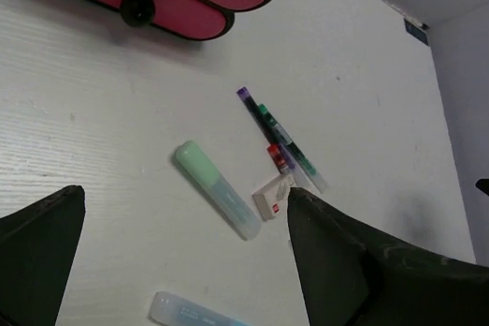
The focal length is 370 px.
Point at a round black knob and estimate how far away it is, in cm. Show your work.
Pixel: (138, 9)
Opposite edges: (120, 8), (154, 8)
Apparent size = 154 - 120 = 34 px
Physical size ≈ 2.9 cm
Distance = focal length · physical size / apparent size = 370 · 2.9 / 34 = 31.6 cm
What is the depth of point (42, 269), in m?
0.112
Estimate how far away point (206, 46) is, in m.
0.401
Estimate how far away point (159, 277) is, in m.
0.309
